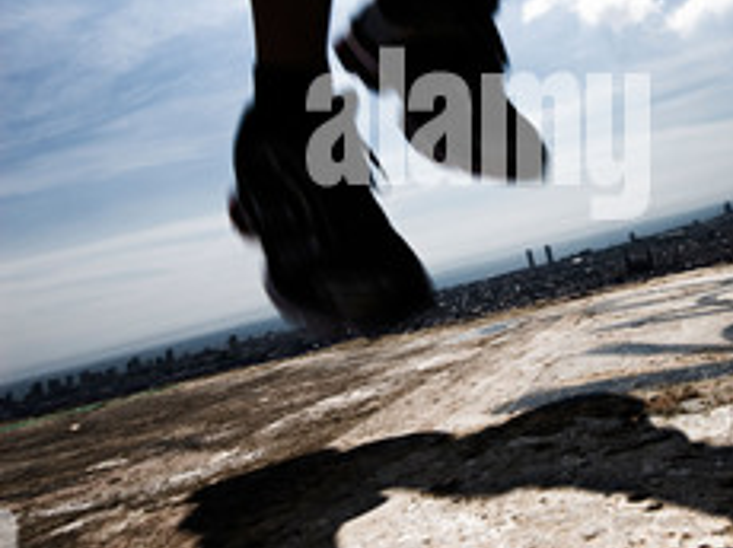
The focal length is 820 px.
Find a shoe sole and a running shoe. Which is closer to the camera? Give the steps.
Shoe sole: at (415, 125), depth ≈ 73.1 cm
Running shoe: at (323, 230), depth ≈ 65.5 cm
Depths: 65.5 < 73.1
Closer: running shoe
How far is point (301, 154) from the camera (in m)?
0.670
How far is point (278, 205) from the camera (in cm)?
67.7
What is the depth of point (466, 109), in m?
0.708
